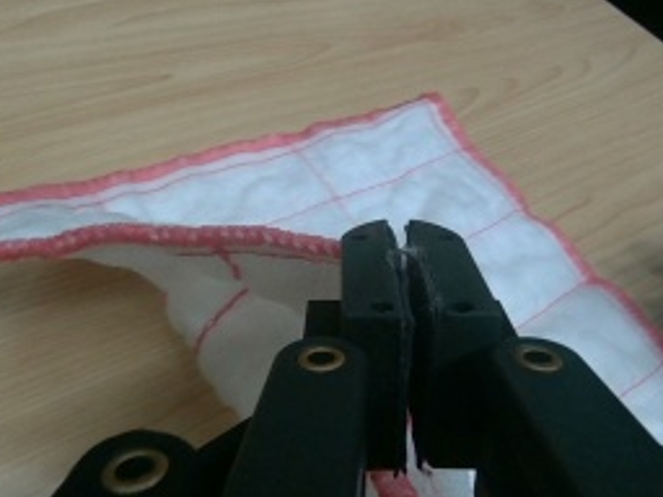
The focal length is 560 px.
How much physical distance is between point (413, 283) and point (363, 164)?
17.8 centimetres

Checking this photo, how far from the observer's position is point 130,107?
0.841 feet

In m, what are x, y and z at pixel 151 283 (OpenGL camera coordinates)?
(-0.064, -0.013, -0.202)

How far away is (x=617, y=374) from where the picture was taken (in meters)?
0.22

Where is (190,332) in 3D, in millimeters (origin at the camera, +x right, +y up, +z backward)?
(-47, -28, -188)

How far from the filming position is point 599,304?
0.808 feet

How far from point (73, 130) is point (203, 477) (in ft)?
0.71

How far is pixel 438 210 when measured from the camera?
258 mm

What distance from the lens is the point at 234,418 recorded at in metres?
0.18

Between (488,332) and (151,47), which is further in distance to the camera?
(151,47)

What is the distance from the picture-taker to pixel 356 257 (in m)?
0.10

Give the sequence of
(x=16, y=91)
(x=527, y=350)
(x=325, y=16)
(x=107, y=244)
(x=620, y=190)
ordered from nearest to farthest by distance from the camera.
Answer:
(x=527, y=350) < (x=107, y=244) < (x=16, y=91) < (x=620, y=190) < (x=325, y=16)

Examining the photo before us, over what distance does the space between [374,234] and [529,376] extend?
0.05 metres

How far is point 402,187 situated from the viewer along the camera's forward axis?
10.32 inches

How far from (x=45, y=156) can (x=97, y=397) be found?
10.8 centimetres

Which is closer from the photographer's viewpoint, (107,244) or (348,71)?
(107,244)

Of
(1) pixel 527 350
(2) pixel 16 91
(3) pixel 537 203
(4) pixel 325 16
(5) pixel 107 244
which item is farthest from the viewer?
(4) pixel 325 16

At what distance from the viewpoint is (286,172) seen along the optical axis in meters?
0.25

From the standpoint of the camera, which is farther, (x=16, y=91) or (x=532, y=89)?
(x=532, y=89)

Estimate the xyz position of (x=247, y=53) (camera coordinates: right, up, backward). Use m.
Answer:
(-0.045, 0.105, -0.302)

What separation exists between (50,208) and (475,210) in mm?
178

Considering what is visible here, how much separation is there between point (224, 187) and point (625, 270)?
19.2 cm

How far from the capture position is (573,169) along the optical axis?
1.005ft
